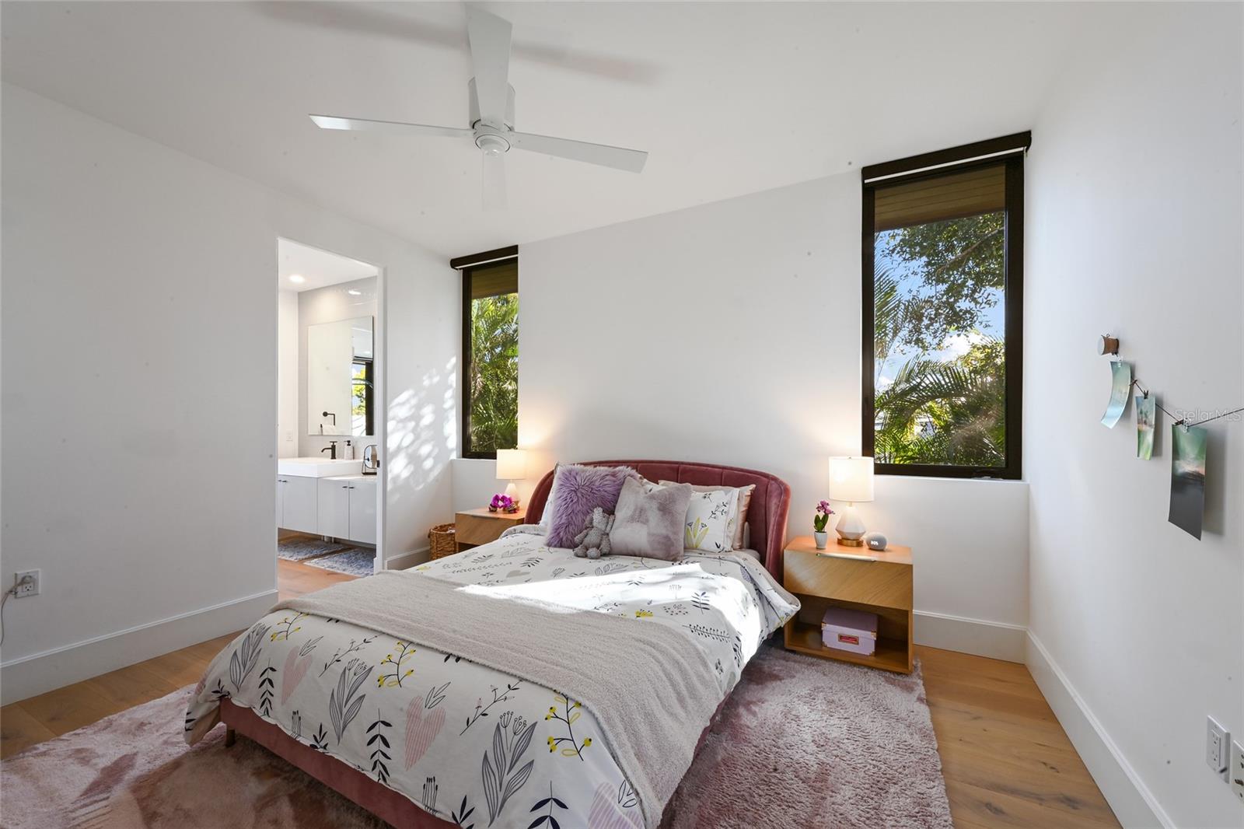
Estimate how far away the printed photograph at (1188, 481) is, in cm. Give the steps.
Edge pixels: (1190, 424), (1187, 533)
Actual span: about 25.9 cm
Span in the image = sqrt((1190 - 1187)^2 + (533 - 424)^2) = 109 px
Focal length: about 480 px
Distance from the camera = focal length * actual span / span in the image = 480 * 25.9 / 109 = 114.1 cm
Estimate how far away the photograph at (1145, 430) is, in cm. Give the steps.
Edge pixels: (1145, 393), (1148, 460)
Actual span: about 18.2 cm
Span in the image = sqrt((1148 - 1145)^2 + (460 - 393)^2) = 67 px
Distance from the camera = focal length * actual span / span in the image = 480 * 18.2 / 67 = 130.4 cm
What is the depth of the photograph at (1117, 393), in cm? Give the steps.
Edge pixels: (1123, 360), (1112, 427)
Actual span: about 21.0 cm
Span in the image = sqrt((1123 - 1112)^2 + (427 - 360)^2) = 68 px
Distance from the camera = focal length * actual span / span in the image = 480 * 21.0 / 68 = 148.2 cm
